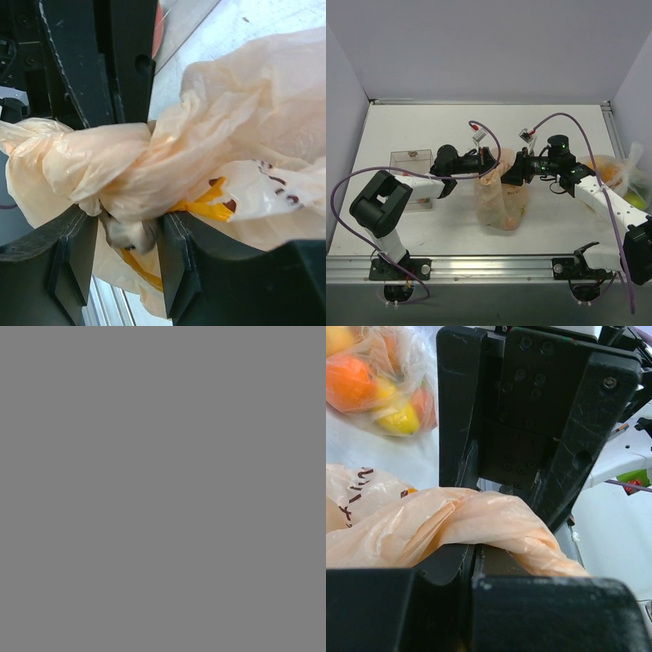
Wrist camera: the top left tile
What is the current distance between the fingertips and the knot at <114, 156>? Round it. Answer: Roughly 5 cm.
